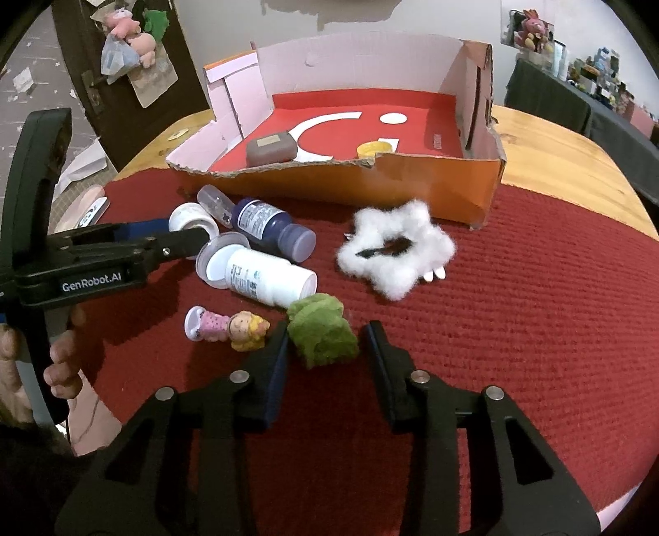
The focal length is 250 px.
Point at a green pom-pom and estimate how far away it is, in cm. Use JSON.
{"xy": [319, 330], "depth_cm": 10.4}
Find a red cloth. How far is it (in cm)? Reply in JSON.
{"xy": [525, 304], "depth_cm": 11.5}
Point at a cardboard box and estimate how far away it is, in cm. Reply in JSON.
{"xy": [438, 78], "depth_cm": 22.3}
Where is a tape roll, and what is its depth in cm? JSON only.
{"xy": [188, 215], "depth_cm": 15.8}
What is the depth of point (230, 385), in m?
0.07
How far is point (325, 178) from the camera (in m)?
0.14
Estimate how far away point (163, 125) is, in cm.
109.0
